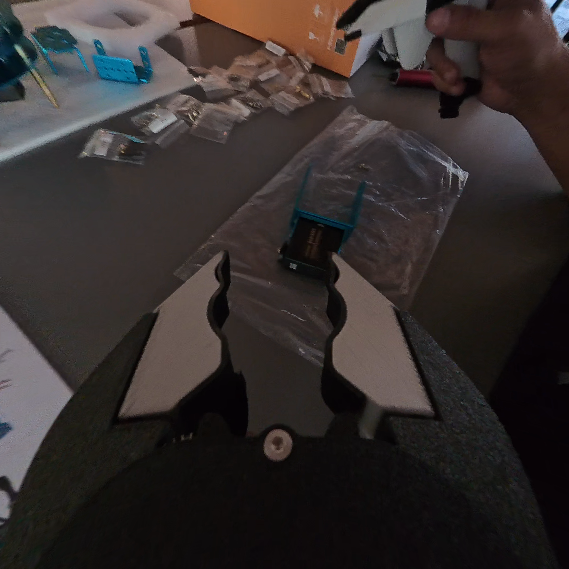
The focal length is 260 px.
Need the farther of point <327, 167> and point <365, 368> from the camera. point <327, 167>
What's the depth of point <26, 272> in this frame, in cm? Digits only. 19.4
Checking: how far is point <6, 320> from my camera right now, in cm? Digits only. 17.8
